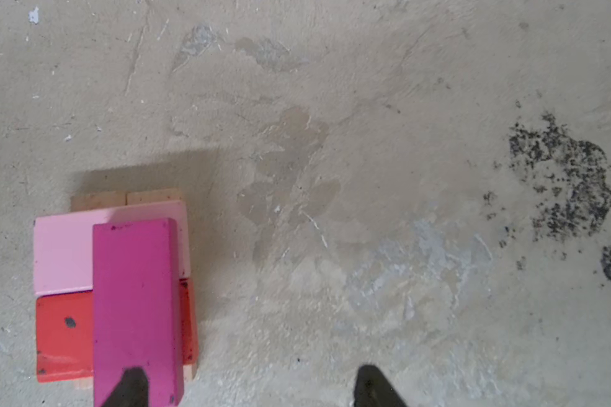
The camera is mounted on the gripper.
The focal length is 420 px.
My fingers vs the pink block located at (136, 273): how far apart, left to right?
Answer:
Maybe 3.9 cm to the left.
Forward gap along the tool axis between gripper tips and the pink block located at (136, 273)?
Answer:
Estimated 5.5 cm.
